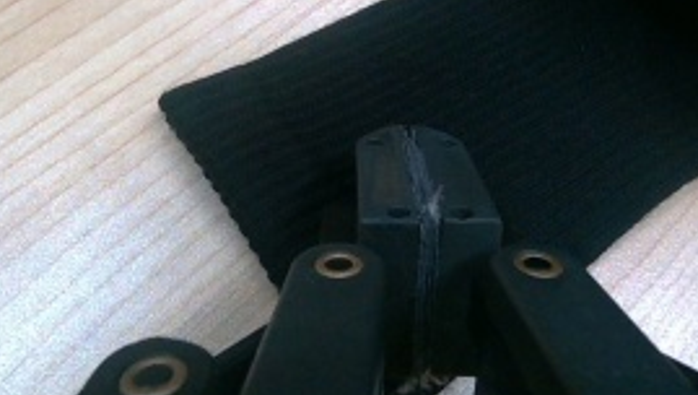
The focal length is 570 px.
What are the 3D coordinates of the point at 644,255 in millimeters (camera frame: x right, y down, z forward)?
(62, 12, 118)

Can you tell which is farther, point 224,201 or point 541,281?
point 224,201

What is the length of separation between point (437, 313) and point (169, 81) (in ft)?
0.261

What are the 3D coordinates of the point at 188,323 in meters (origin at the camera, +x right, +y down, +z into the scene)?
(-0.029, 0.023, 0.105)

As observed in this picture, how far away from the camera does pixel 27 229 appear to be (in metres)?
0.109

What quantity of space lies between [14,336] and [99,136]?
0.135 ft

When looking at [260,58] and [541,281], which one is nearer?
[541,281]

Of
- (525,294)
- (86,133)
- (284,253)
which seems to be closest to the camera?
(525,294)

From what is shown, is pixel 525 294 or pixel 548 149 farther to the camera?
pixel 548 149

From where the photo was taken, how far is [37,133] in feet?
0.381

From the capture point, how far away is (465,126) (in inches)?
4.10

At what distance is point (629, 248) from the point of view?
4.56 inches

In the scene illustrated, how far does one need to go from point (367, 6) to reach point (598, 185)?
0.069m

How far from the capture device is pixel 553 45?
0.119 metres

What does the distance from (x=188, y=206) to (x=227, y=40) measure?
0.041 metres

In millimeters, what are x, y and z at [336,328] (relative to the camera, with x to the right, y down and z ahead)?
(-1, 14, 62)

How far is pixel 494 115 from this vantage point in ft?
0.347

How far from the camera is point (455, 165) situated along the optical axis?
0.283ft

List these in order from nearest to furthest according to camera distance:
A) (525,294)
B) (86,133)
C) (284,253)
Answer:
(525,294), (284,253), (86,133)

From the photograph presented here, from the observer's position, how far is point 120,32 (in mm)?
127

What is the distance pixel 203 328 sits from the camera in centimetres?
10.5
